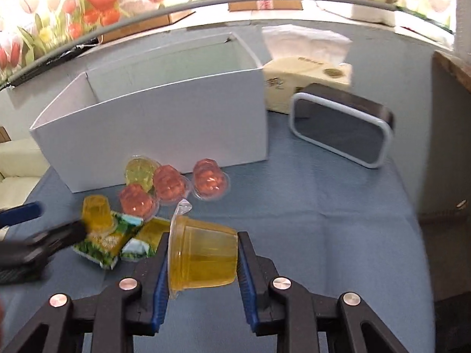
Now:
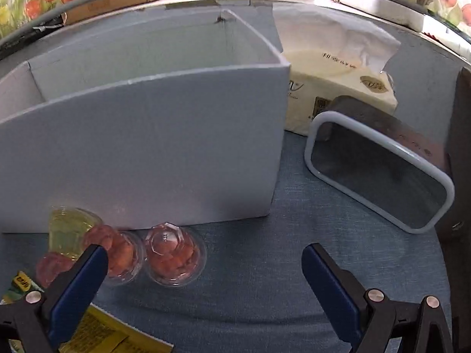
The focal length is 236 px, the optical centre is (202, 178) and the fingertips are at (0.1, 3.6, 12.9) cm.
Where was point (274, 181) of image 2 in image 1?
[266, 137]
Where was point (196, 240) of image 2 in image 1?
[223, 173]
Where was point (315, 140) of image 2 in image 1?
[294, 113]
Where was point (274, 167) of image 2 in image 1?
[264, 129]
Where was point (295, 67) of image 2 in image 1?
[279, 68]
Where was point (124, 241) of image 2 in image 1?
[179, 175]
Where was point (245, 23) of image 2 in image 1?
[243, 43]
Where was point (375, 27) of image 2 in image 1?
[332, 33]
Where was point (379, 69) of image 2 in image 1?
[339, 62]
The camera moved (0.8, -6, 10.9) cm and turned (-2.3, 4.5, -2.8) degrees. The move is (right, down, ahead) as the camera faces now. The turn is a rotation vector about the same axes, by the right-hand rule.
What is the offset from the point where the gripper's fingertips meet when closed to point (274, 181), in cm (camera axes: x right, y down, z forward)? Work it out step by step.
In image 1: (266, 137)
Lens distortion: too large to triangulate
Depth: about 14.8 cm
Right of the camera = (x - centre x) * depth / focal length = (274 - 202) * 14.8 / 236 = 4.5 cm
Down from the camera = (y - centre y) * depth / focal length = (181 - 178) * 14.8 / 236 = 0.2 cm
Offset = (right, down, depth) - fingertips = (4.5, 0.2, 14.8) - (0.1, 3.6, 12.9) = (4.4, -3.4, 1.9) cm
Between the fingers? no
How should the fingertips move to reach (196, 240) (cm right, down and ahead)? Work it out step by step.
In image 1: (223, 173)
Lens distortion: small
Without the rotation = (223, 173) rotated by (2.3, -4.5, 2.8) degrees = (205, 164)
Shift in y = 164 - 240 = -76 px
Pixels from centre = 164 - 178 = -14 px
Depth = (focal length * move down - pixels from centre * move ahead) / shift = (236 * (-6) - (-14) * 10.9) / (-76) = (-1416 - (-152.6)) / (-76) = -1263.4 / (-76) = 16.6 cm
Right of the camera = (x - centre x) * depth / focal length = (196 - 202) * 16.6 / 236 = -0.4 cm
Down from the camera = (y - centre y) * depth / focal length = (240 - 178) * 16.6 / 236 = 4.4 cm
Offset = (right, down, depth) - fingertips = (-0.4, 4.4, 16.6) - (0.1, 3.6, 12.9) = (-0.5, 0.8, 3.7) cm
Between the fingers? no
